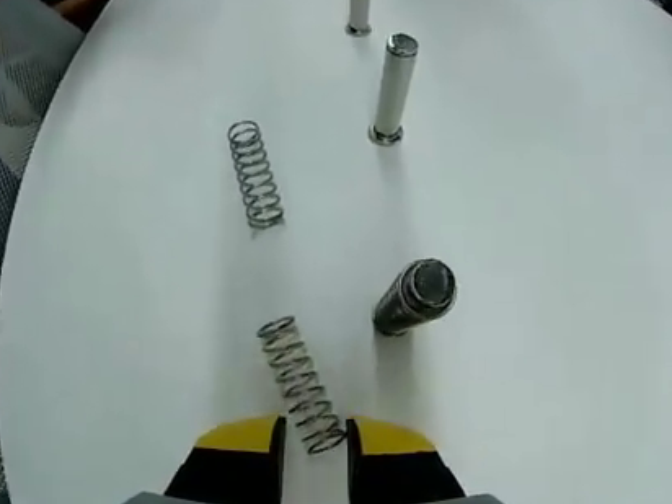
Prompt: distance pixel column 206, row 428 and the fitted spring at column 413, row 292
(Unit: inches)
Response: 3.9 inches

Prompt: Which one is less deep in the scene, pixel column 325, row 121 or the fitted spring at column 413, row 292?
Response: the fitted spring at column 413, row 292

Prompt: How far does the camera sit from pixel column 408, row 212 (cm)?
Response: 14.8 centimeters

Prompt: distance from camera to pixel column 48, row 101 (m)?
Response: 0.190 meters

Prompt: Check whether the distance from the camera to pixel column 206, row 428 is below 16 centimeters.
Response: yes

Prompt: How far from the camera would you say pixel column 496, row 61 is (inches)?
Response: 7.3 inches

